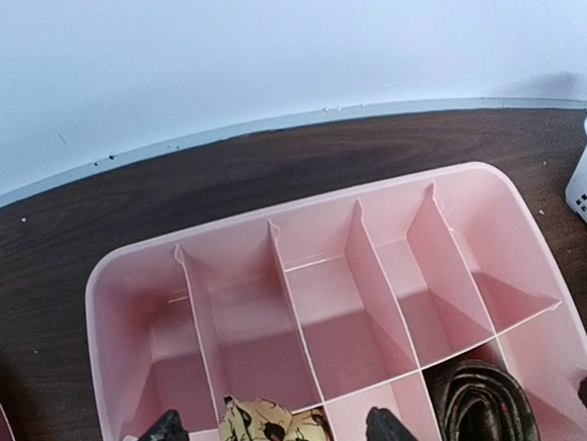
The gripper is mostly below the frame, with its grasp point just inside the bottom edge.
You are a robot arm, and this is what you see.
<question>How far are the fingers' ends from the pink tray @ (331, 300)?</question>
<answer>About 17.2 centimeters from the pink tray @ (331, 300).</answer>
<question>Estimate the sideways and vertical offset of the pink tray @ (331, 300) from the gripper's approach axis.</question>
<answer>Move the gripper 4.2 centimeters right and 5.6 centimeters down.</answer>
